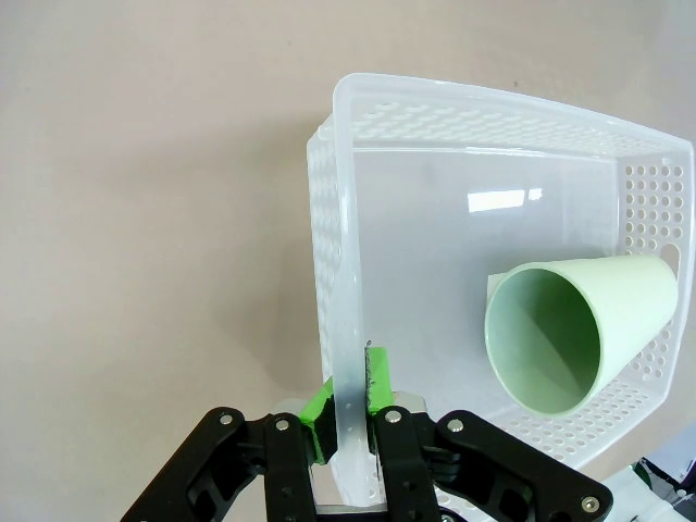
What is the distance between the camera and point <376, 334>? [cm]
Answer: 24.4 cm
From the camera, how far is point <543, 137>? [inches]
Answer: 8.0 in
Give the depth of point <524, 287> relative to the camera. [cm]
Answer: 24.4 cm
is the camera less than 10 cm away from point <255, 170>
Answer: no
